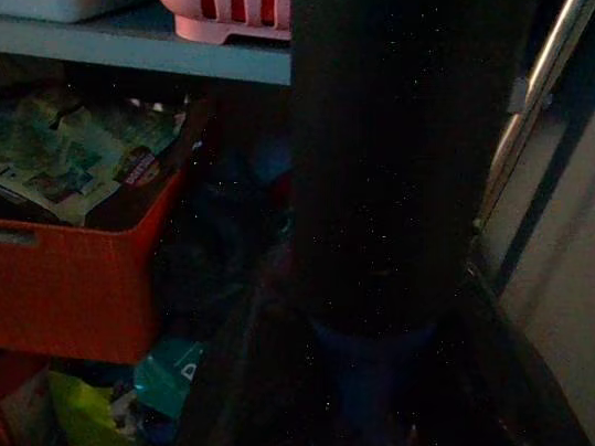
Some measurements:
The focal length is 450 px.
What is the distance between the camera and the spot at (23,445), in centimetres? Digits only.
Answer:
66.7
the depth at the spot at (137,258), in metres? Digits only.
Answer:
0.409
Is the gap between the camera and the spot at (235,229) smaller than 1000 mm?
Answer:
yes
